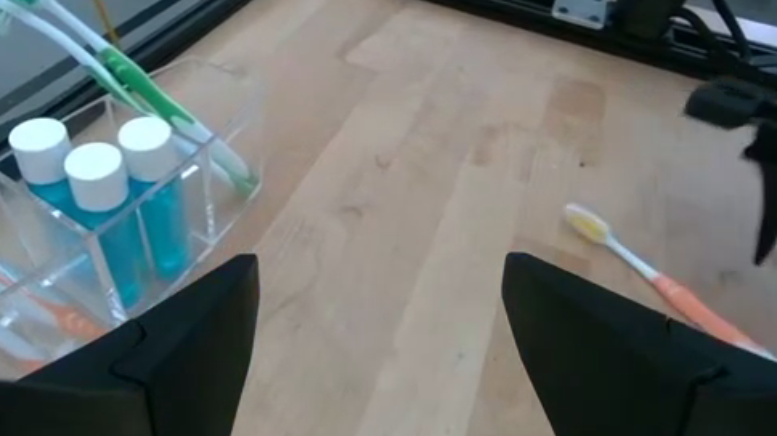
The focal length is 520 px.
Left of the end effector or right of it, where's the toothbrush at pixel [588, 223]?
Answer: Should be right.
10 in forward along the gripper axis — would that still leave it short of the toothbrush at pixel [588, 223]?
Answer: No.
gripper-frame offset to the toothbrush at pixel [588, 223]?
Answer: Go 6.2 in right, 3.4 in down and 8.4 in forward.
